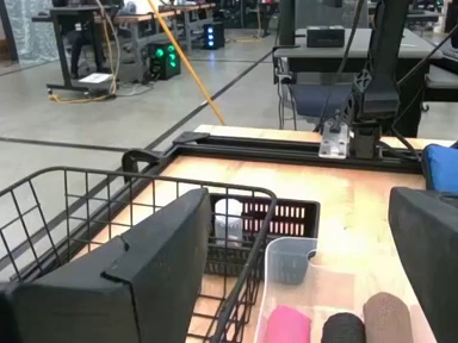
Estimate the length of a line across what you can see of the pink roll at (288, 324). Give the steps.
Real size: about 3.8 cm
Endpoints: (267, 324), (310, 324)
Size in the image = 310 - 267 = 43 px
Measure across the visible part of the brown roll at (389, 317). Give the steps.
Real size: about 3.8 cm
Endpoints: (364, 317), (409, 317)
Size in the image = 409 - 364 = 45 px
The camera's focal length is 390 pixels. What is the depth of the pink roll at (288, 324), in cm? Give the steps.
Distance from the camera = focal length * real size / size in the image = 390 * 3.8 / 43 = 34.5 cm
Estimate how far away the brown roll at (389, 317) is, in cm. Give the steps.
Distance from the camera = focal length * real size / size in the image = 390 * 3.8 / 45 = 32.9 cm
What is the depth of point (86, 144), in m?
2.91
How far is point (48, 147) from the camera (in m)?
2.89
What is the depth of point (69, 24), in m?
3.96
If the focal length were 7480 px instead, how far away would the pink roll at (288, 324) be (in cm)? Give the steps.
Distance from the camera = focal length * real size / size in the image = 7480 * 3.8 / 43 = 661.0 cm
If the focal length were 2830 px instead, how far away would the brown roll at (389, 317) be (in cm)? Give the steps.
Distance from the camera = focal length * real size / size in the image = 2830 * 3.8 / 45 = 239.0 cm
